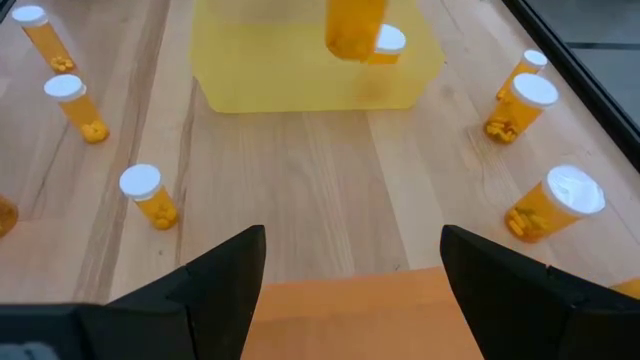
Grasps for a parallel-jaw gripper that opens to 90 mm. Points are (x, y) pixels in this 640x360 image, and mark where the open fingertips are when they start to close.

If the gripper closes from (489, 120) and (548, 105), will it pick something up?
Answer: Yes

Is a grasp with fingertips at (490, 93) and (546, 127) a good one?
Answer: Yes

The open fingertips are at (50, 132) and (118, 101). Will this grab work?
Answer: Yes

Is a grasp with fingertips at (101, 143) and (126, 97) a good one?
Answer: No

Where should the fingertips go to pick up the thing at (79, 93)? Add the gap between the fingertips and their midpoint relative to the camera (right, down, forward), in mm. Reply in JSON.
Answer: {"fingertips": [[53, 123], [109, 100]], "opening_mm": 48, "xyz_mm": [-213, -62, 285]}

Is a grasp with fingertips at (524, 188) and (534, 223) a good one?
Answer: No

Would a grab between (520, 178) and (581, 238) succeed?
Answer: Yes

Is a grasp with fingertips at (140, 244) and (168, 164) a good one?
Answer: Yes

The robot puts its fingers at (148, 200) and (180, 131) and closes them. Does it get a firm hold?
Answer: No

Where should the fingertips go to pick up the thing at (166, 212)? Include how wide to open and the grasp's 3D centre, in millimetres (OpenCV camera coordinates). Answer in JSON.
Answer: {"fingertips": [[123, 218], [183, 185]], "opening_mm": 48, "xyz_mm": [-128, 15, 246]}

